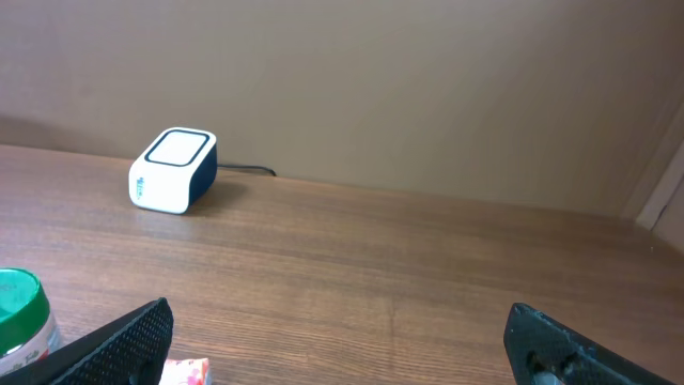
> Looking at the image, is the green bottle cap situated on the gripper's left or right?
Left.
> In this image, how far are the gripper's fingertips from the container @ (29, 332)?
23.4 cm.
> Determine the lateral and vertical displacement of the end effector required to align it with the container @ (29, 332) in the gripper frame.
19.4 cm to the left; 9.8 cm down.
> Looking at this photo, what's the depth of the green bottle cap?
21.2 cm.
